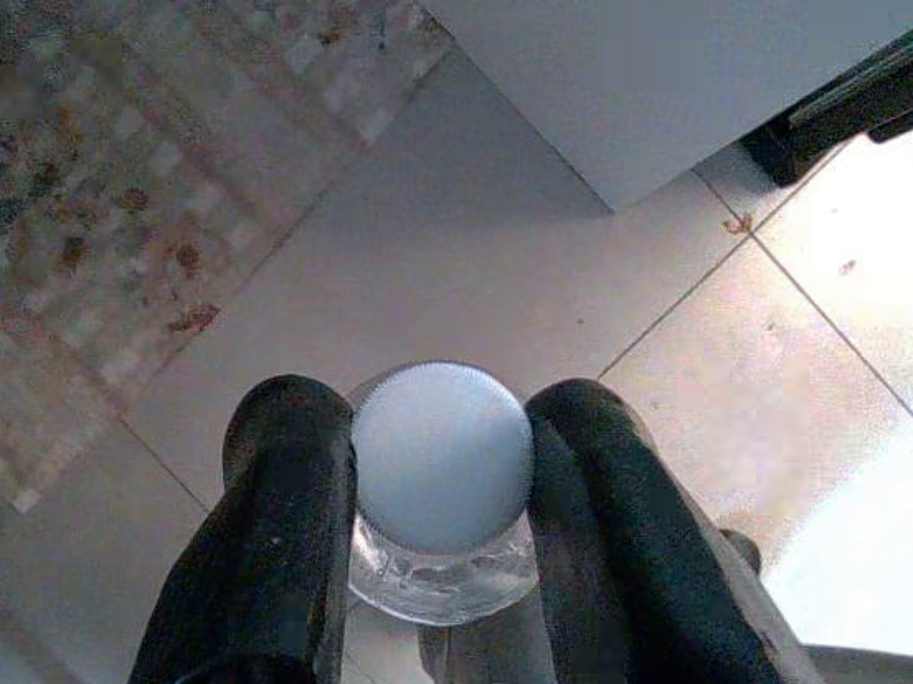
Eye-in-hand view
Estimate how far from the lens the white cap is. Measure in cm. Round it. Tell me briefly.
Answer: Estimated at 9 centimetres.
